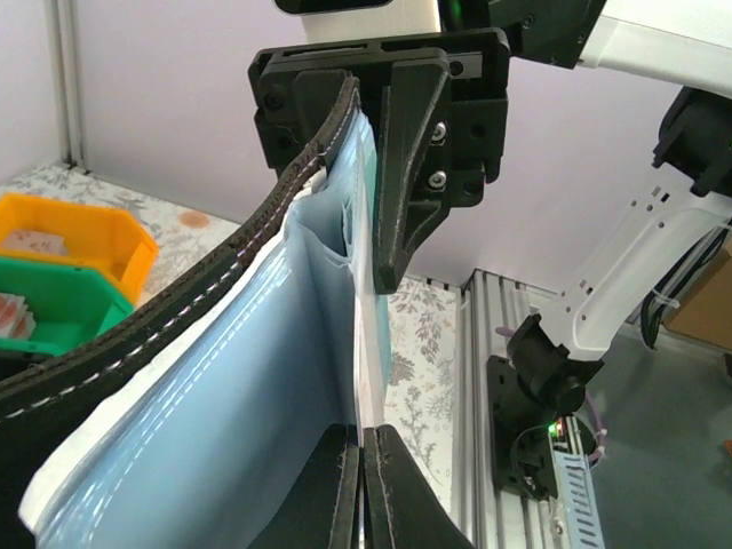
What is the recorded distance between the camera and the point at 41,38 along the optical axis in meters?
0.699

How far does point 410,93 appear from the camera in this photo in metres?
0.164

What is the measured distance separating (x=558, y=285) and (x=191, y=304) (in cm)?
87.0

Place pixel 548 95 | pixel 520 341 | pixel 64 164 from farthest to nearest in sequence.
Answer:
pixel 64 164
pixel 548 95
pixel 520 341

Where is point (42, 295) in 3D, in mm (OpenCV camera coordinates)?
(-348, 23, 520)

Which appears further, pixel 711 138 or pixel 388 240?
pixel 711 138

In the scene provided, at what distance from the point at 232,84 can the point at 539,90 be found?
0.444 m

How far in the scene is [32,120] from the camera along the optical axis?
0.735 m

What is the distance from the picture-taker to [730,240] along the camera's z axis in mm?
772

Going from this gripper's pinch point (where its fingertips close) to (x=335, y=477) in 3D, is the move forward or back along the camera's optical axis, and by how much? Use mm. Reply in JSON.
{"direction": "back", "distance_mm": 26}

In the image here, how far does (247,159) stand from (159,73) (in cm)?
18.2

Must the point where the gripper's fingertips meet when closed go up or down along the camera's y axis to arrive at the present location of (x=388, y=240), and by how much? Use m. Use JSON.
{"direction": "up", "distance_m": 0.044}

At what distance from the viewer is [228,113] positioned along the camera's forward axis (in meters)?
0.768

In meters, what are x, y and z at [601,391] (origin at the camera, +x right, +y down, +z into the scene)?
(0.327, 0.163, 0.696)

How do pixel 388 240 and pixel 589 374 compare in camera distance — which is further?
pixel 589 374

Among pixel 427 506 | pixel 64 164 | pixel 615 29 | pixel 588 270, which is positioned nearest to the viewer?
pixel 427 506

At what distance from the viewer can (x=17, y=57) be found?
2.192 ft

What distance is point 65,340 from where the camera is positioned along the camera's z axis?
1.736 ft

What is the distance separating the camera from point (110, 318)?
1.701 ft

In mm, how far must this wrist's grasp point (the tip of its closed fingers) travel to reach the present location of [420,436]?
492

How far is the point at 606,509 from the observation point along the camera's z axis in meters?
0.545

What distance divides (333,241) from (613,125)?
2.376ft

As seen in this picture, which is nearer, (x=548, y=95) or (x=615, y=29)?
(x=615, y=29)

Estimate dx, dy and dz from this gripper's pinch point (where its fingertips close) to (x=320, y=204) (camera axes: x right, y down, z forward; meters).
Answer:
(-0.008, -0.048, 0.004)

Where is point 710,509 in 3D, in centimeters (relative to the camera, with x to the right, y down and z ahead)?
(40.3, 27.4, 58.4)

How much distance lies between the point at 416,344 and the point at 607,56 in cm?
46.0

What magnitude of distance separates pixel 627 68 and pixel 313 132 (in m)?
0.223
